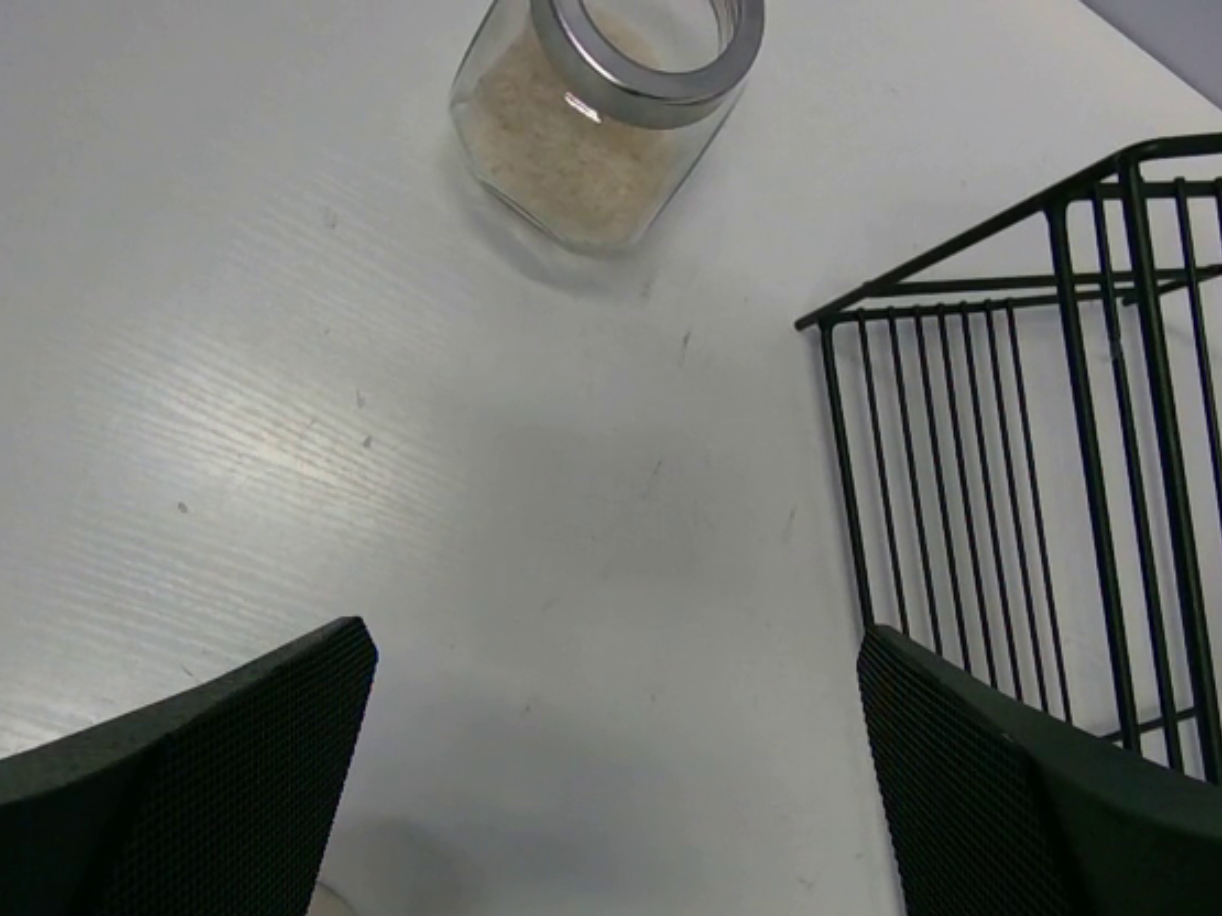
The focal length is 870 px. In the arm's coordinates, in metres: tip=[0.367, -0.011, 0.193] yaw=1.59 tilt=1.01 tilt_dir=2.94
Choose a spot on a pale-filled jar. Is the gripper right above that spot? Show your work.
Pale-filled jar: at (606, 113)
Spot straight below the gripper: (467, 620)
Error right in the picture ≈ 0.023 m
Error up in the picture ≈ 0.148 m
Picture right, in the arm's axes = (cos(yaw), sin(yaw)) = (cos(1.59), sin(1.59)) = (-0.019, 1.000)
Picture up, in the arm's axes = (-sin(yaw), cos(yaw)) = (-1.000, -0.019)
Move = error right * picture right + error up * picture up = 0.023 * (-0.019, 1.000) + 0.148 * (-1.000, -0.019) = (-0.148, 0.020) m
Target = tip + move = (0.367, -0.011) + (-0.148, 0.020) = (0.219, 0.009) m
Length of the move = sqrt((-0.148)^2 + 0.020^2) = 0.149 m
Lined up (within 0.02 m)? 0.149 >= 0.02, so no
